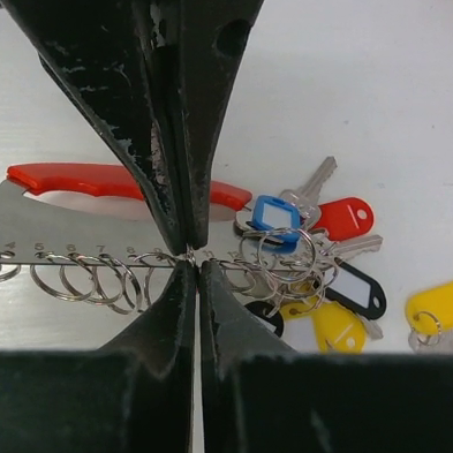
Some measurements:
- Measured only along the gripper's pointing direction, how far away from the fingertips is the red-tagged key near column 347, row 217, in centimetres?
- 7.0 centimetres in the pointing direction.
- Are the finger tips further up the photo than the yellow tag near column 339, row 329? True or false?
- True.
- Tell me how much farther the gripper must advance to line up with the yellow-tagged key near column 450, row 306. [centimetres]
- 3.0 centimetres.
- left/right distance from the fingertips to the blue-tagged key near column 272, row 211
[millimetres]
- Estimate: 31 millimetres to the right.
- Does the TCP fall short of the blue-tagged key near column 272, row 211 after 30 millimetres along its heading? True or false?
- true
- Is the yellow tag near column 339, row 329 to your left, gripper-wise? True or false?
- false
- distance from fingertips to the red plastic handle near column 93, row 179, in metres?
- Something like 0.075 metres.
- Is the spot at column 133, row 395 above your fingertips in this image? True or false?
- False.
